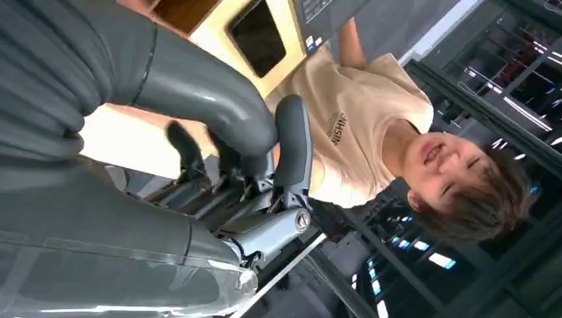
Which is closer to where the photo was taken from, point (297, 76) or point (121, 180)? point (297, 76)
Which is closer to where the photo was taken from, point (263, 280) or point (265, 89)? point (265, 89)
Quick check: how far is point (265, 89) from point (121, 180)? Measure in inches. Number only. 58.6
how far apart point (297, 76) and point (263, 280)
Measure in inches. Number only. 27.7
